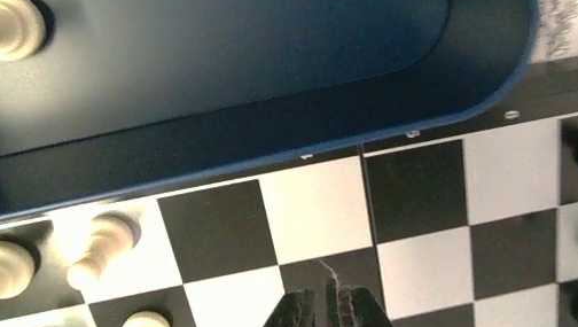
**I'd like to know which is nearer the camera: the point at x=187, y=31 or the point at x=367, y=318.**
The point at x=367, y=318

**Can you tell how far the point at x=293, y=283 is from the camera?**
16.7 centimeters

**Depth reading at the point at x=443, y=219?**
16.1 centimeters

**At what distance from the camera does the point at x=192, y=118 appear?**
15.4 centimeters

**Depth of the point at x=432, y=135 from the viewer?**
14.9 centimeters

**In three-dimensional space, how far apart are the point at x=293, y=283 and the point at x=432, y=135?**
6.7 centimeters

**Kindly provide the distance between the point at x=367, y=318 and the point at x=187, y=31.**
10.4 centimeters

